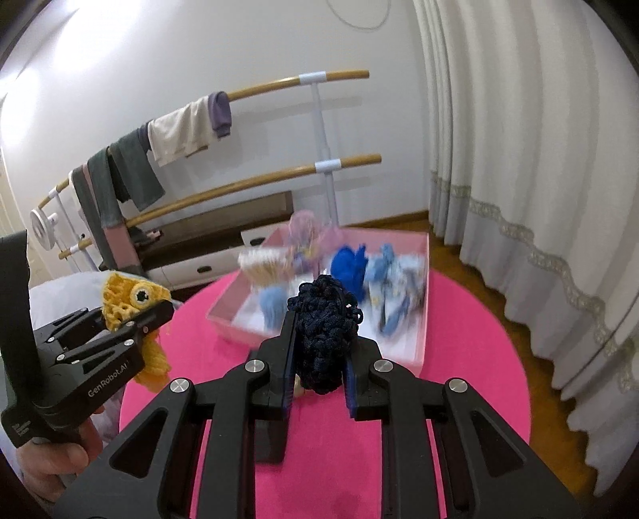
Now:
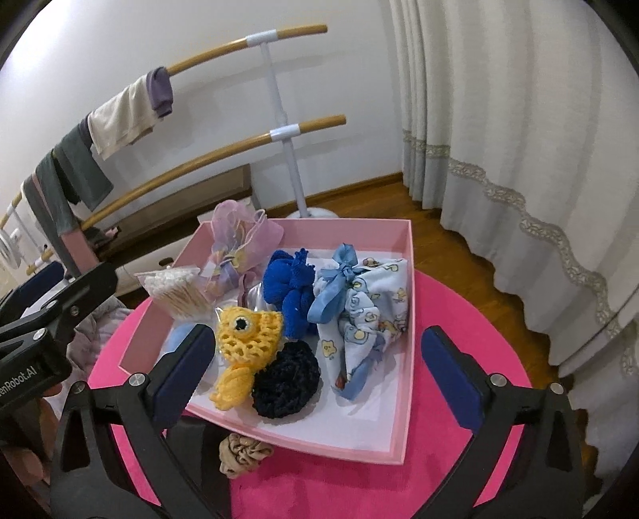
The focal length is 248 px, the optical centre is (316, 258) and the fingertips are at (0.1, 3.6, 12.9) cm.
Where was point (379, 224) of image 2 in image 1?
[407, 236]
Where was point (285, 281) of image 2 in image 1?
[348, 264]
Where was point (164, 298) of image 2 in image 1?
[253, 271]
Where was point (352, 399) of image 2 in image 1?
[388, 338]
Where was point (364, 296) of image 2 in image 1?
[398, 271]
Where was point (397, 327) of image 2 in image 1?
[417, 295]
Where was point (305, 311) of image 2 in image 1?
[360, 282]
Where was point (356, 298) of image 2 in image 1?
[393, 271]
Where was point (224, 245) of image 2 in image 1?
[298, 242]
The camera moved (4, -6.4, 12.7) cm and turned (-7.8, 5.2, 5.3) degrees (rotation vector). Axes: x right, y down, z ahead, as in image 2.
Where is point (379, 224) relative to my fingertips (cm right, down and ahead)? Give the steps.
Match in image 1: (407, 236)
Lens distortion: small
Corrected for the turn = (407, 236) rotated by (7.8, -5.2, -5.3) degrees = (380, 195)
Parallax in y = 195 - 224 = -29 px
Pixels from centre = 195 - 258 = -63 px
Depth = (focal length * move down - pixels from centre * move ahead) / parallax = (248 * (-6.4) - (-63) * 12.7) / (-29) = (-1587.2 - (-800.1)) / (-29) = -787.1 / (-29) = 27.1 cm
Right of the camera ≈ 7.1 cm
Down from the camera ≈ -3.8 cm
Offset = (right, down, depth) - fingertips = (7.1, -3.8, 27.1) - (0.1, 3.6, 12.9) = (7.0, -7.4, 14.2) cm
Would the fingertips close on that exact spot? no
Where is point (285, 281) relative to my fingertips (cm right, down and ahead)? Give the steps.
Match in image 1: (348, 264)
Lens distortion: small
Corrected for the turn = (348, 264) rotated by (7.8, -5.2, -5.3) degrees = (324, 228)
Parallax in y = 228 - 281 = -53 px
Pixels from centre = 228 - 258 = -30 px
Depth = (focal length * move down - pixels from centre * move ahead) / parallax = (248 * (-6.4) - (-30) * 12.7) / (-53) = (-1587.2 - (-381)) / (-53) = -1206.2 / (-53) = 22.8 cm
Right of the camera = (x - centre x) * depth / focal length = (285 - 316) * 22.8 / 248 = -2.9 cm
Down from the camera = (y - centre y) * depth / focal length = (281 - 258) * 22.8 / 248 = 2.1 cm
Offset = (right, down, depth) - fingertips = (-2.9, 2.1, 22.8) - (0.1, 3.6, 12.9) = (-3.0, -1.5, 9.9) cm
Would the fingertips close on that exact spot? no
